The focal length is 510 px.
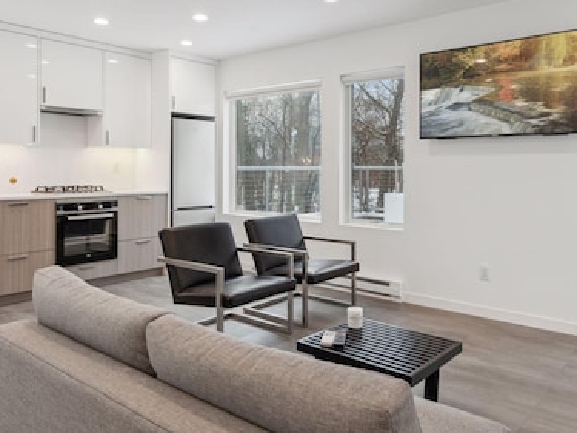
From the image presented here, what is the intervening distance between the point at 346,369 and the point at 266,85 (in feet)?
15.9

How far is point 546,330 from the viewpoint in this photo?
3833 mm

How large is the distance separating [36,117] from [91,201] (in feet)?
3.08

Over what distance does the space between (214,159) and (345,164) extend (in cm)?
179

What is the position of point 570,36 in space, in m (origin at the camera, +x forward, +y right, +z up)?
(3.49, 2.01, 1.28)

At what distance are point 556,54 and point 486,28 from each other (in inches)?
24.6

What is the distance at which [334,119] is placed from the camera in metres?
5.07

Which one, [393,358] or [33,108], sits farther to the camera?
[33,108]

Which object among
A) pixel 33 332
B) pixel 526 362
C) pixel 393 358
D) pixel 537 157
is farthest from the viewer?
pixel 537 157

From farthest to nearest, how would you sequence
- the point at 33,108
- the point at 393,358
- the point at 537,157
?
the point at 33,108, the point at 537,157, the point at 393,358

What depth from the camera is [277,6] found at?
4071 millimetres

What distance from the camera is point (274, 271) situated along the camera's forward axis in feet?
13.5

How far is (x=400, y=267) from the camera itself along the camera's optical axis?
468 centimetres

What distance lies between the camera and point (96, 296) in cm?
171

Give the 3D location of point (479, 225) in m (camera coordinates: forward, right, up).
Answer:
(4.16, 1.57, -0.07)

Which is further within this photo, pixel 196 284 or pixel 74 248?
pixel 74 248

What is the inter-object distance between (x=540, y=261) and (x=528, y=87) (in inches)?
51.9

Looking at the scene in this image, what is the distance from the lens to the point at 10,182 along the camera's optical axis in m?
5.09

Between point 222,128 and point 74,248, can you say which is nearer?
point 74,248

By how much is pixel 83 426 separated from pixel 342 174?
3961 mm

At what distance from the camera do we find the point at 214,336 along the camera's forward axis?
4.43 feet

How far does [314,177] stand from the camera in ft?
17.8

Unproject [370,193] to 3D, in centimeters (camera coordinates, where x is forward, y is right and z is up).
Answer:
(505, 81, 24)
